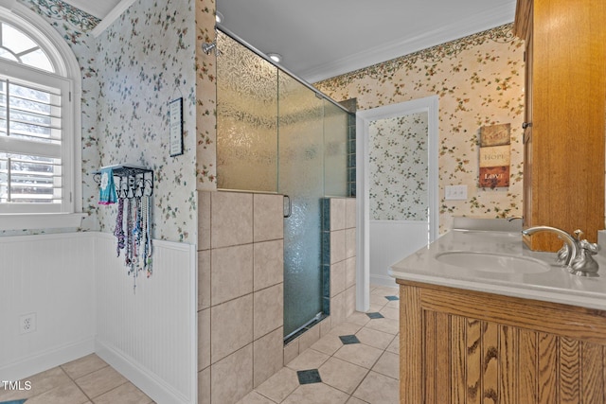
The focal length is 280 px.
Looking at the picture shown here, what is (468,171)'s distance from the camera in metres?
2.26

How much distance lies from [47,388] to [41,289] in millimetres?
597

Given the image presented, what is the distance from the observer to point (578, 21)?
1.11 m

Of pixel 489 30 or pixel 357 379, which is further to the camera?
pixel 489 30

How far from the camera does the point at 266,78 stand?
190 cm

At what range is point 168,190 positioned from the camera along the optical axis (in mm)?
1536

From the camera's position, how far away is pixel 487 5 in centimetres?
207

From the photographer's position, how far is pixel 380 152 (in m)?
3.93

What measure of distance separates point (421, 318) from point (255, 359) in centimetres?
120

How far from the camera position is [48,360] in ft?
6.11

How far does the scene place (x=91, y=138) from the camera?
83.4 inches

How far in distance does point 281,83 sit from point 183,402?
201 centimetres

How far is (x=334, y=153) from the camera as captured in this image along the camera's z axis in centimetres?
276

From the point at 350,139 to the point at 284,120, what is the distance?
1119 mm

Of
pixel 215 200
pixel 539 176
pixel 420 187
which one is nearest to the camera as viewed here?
pixel 539 176

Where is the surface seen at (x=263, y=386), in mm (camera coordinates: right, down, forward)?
(-238, 1117, 1721)

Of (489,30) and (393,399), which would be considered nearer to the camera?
(393,399)

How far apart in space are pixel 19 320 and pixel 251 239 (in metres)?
1.55

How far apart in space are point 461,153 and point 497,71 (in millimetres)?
647

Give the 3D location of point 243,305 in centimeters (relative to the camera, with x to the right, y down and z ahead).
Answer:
(-34, 59, 163)

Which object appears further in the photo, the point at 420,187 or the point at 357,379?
the point at 420,187

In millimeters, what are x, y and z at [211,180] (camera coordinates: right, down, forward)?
(-470, -112, 1462)

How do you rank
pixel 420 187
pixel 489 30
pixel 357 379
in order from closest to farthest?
pixel 357 379
pixel 489 30
pixel 420 187
